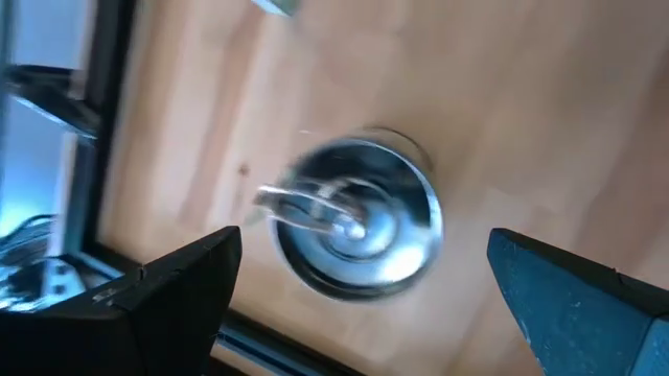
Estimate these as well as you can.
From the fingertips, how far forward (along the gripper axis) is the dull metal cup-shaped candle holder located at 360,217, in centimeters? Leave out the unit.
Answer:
4.0
